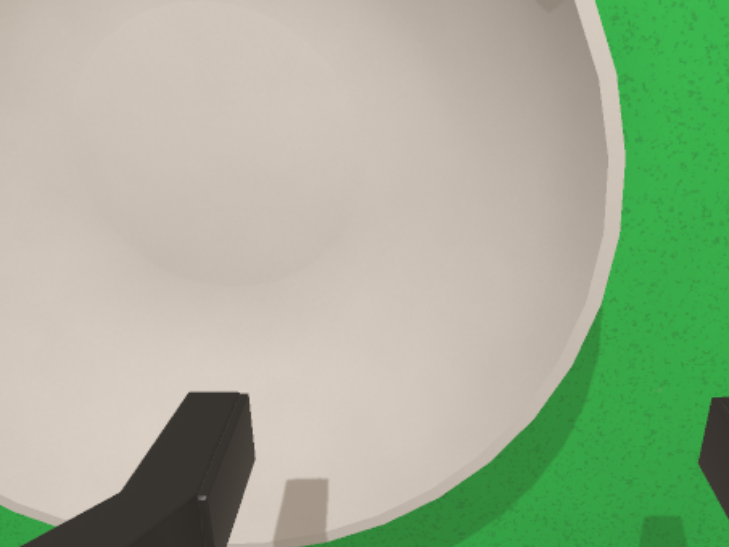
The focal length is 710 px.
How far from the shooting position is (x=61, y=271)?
183mm

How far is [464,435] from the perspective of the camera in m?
0.158

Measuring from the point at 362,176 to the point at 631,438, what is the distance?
4.36 inches

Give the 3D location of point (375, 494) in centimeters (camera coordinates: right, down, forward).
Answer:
(0.3, 5.2, 16.6)

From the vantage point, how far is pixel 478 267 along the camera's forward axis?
0.532 ft

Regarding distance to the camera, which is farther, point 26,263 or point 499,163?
point 26,263

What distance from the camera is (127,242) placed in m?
0.182

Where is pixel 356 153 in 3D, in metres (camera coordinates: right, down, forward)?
(-0.002, -0.028, 0.167)

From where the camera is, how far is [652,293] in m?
0.181

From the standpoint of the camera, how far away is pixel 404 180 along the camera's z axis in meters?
0.168

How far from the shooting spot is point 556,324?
14.3cm

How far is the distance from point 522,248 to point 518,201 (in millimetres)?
10

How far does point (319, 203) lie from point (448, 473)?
0.231ft

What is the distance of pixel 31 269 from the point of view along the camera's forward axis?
7.10 inches

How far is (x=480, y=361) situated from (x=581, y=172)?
0.051 m

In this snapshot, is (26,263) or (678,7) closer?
(678,7)

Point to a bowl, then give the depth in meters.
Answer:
(250, 230), 0.178 meters
